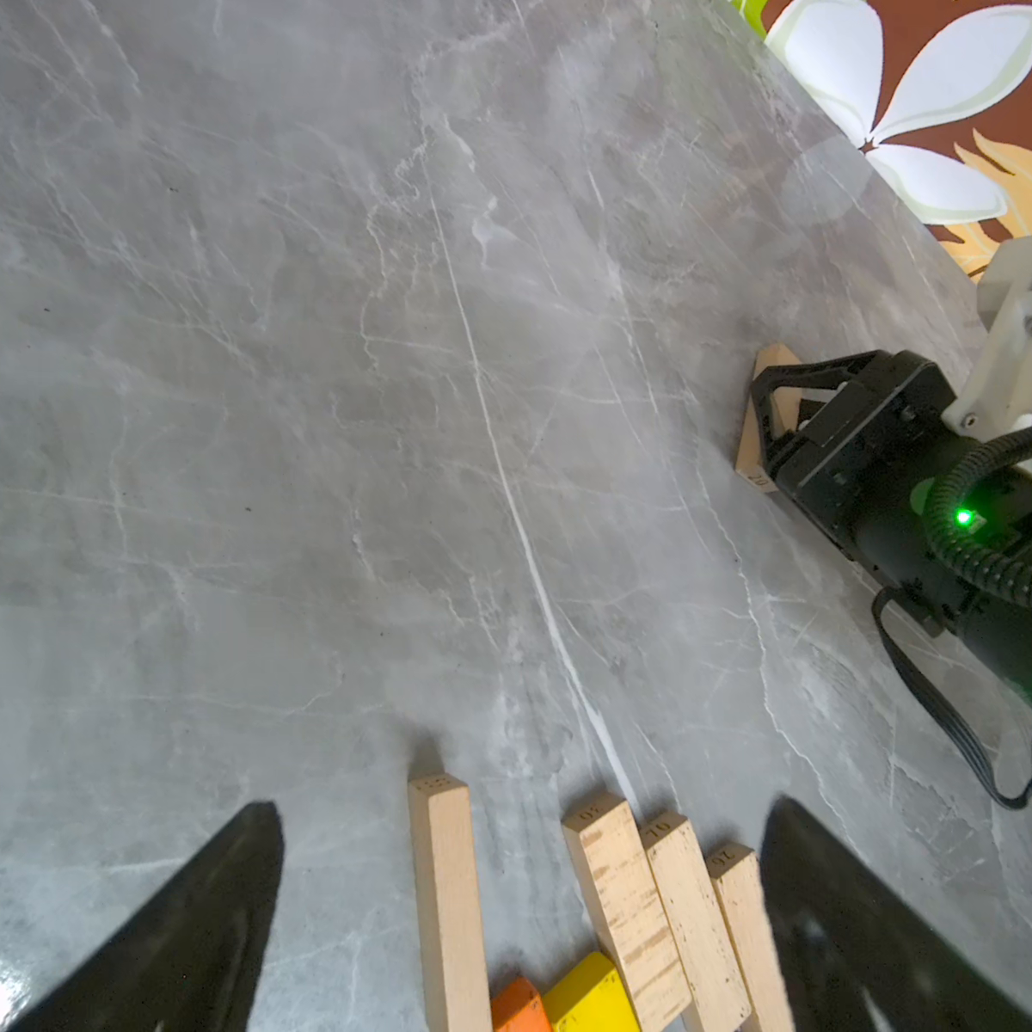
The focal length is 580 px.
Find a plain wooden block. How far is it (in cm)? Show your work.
Pixel: (599, 829)
Edges: (594, 925), (660, 903)
Span in pixels = sqrt((660 - 594)**2 + (925 - 903)**2) = 70 px
Actual span ~ 2.8 cm
Depth = focal length * actual span / span in pixels = 580 * 2.8 / 70 = 23.2 cm
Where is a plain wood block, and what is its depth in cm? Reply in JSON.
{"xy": [703, 918], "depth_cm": 23.4}
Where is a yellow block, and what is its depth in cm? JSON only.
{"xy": [582, 986], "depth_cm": 21.2}
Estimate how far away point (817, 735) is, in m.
0.297
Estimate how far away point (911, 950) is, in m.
0.064
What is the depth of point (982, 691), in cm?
36.7
